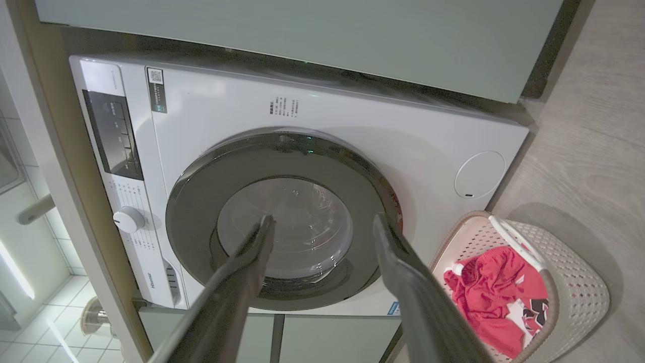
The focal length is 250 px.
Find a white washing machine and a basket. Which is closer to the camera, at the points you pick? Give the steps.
White washing machine: at (232, 142), depth ≈ 41.2 cm
Basket: at (482, 232), depth ≈ 51.0 cm
Compare the depths: 41.2 < 51.0
Closer: white washing machine
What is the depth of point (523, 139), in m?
0.516
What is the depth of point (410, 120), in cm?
46.5
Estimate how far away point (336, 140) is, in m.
0.468
